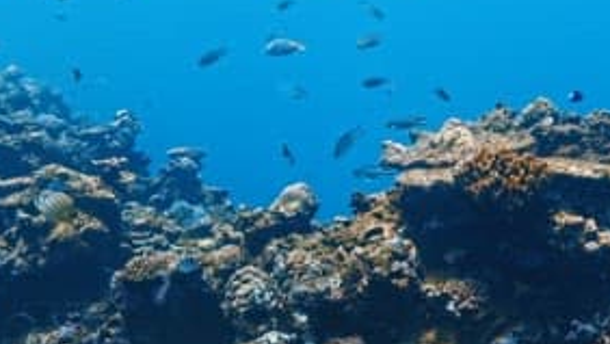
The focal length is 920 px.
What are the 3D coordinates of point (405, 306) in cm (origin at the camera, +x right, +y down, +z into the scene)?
(123, 162, 1115)

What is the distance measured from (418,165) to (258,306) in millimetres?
3007

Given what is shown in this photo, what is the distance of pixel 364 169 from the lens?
17.2m

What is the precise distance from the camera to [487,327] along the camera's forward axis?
11.0 meters

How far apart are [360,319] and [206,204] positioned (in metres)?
14.1

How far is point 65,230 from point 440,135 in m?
6.02

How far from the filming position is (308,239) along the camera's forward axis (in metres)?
12.8

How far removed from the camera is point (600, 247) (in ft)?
35.2

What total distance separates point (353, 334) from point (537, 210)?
2.70m

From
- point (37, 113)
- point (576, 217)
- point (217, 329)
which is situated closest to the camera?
point (576, 217)

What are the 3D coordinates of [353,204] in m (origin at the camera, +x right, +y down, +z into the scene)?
(0.72, 0.47, 13.47)

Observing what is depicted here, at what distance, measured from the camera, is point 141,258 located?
525 inches

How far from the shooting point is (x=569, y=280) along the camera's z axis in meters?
11.2

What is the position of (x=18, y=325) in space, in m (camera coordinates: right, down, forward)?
(-4.41, 2.37, 14.59)

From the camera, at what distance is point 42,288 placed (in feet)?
49.2

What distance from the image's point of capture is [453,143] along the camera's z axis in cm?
1331

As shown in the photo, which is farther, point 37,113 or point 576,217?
point 37,113

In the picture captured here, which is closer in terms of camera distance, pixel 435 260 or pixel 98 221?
pixel 435 260

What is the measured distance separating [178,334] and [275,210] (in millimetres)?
2396

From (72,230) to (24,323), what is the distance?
159cm

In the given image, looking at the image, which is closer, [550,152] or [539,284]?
[539,284]

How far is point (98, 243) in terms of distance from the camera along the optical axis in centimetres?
1531

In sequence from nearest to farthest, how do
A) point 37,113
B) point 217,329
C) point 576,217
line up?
1. point 576,217
2. point 217,329
3. point 37,113
